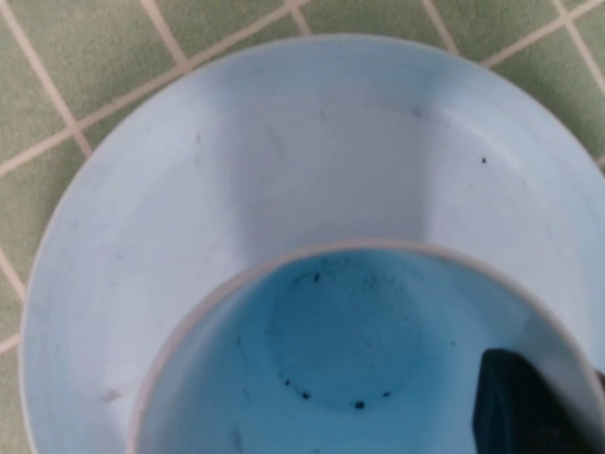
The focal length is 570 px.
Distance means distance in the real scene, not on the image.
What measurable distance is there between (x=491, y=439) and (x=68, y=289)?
0.141 metres

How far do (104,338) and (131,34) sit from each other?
10.8 centimetres

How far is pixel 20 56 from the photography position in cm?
20.5

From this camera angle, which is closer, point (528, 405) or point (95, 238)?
point (528, 405)

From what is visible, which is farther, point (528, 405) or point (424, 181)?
point (424, 181)

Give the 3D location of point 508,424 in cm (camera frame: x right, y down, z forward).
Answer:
(3.2, 2.8, 8.6)

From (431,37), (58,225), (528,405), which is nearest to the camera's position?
(528,405)

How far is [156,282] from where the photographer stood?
19.9 centimetres

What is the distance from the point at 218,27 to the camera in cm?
20.9

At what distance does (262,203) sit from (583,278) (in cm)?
11.3

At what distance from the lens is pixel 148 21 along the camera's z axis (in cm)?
20.8

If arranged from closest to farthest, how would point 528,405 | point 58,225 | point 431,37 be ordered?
point 528,405, point 58,225, point 431,37

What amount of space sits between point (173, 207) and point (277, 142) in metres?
0.043

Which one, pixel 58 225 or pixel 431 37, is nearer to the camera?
pixel 58 225

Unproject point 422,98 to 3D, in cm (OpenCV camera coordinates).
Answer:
(4.5, -4.8, 20.2)

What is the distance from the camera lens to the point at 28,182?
205 mm

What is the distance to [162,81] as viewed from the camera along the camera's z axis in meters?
0.207

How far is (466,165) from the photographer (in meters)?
0.205

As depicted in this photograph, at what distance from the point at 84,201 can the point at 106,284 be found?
2.9 centimetres

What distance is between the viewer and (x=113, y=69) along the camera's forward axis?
0.207m

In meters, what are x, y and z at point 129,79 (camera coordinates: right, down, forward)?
(-0.060, -0.055, 0.207)

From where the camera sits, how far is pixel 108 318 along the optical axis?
0.194 meters

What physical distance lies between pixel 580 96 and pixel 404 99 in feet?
0.249
